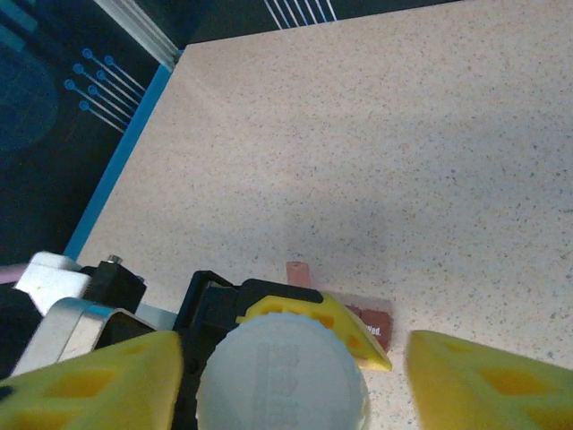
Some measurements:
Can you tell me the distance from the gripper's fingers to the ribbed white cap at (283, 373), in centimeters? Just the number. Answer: 1.0
